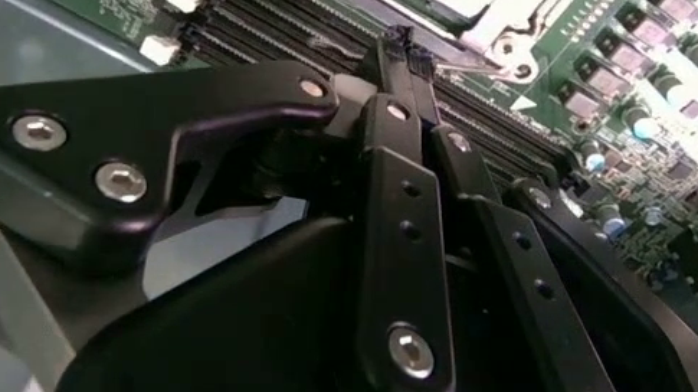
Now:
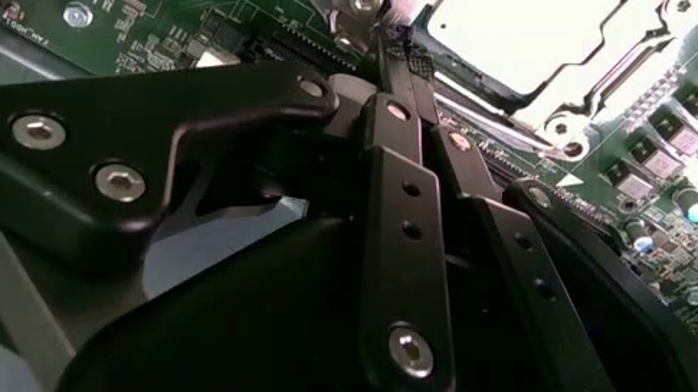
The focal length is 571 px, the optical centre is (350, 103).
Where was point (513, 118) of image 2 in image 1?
[462, 42]
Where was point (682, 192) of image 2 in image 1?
[630, 111]
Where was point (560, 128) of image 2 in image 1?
[506, 49]
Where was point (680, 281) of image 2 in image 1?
[637, 202]
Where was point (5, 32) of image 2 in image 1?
out of view
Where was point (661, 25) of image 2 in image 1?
out of view
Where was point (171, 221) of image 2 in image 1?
on the gripper
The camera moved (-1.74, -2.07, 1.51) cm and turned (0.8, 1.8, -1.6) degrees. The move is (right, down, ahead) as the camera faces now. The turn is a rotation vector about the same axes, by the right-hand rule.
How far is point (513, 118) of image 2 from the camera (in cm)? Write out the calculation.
Match in image 1: (462, 42)
Lens distortion: small
Without the rotation = (462, 42) rotated by (-0.8, -1.8, 1.6) degrees = (445, 53)
Shift in x = 445 - 513 = -68 px
Pixels from centre = 445 - 350 = 95 px
Depth = (focal length × move right - pixels from centre × move ahead) / shift = (571 × (-1.74) - 95 × 1.51) / (-68) = (-993.54 - 143.45) / (-68) = -1136.99 / (-68) = 16.7 cm
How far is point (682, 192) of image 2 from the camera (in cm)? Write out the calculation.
Match in image 1: (630, 111)
Lens distortion: small
Without the rotation = (630, 111) rotated by (-0.8, -1.8, 1.6) degrees = (608, 126)
Shift in x = 608 - 682 = -74 px
Pixels from centre = 608 - 350 = 258 px
Depth = (focal length × move right - pixels from centre × move ahead) / shift = (571 × (-1.74) - 258 × 1.51) / (-74) = (-993.54 - 389.58) / (-74) = -1383.12 / (-74) = 18.7 cm
